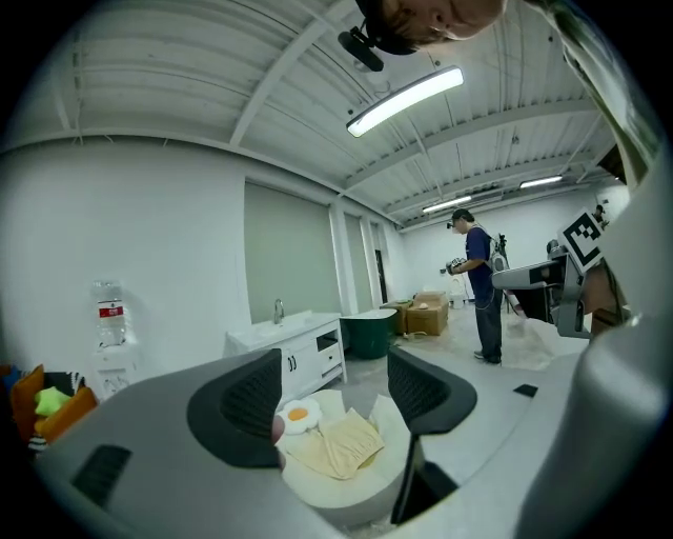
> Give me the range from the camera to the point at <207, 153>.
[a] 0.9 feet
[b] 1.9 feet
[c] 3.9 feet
c
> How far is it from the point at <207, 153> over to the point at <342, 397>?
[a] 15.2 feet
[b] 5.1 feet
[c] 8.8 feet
c
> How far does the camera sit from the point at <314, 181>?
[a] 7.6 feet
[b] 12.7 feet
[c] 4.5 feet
a
